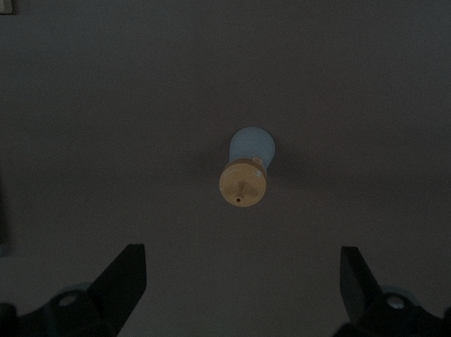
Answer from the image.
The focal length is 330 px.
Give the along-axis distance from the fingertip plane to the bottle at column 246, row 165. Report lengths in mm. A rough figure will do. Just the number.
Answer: 201
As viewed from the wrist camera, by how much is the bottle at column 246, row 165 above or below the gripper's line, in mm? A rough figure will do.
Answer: 1 up
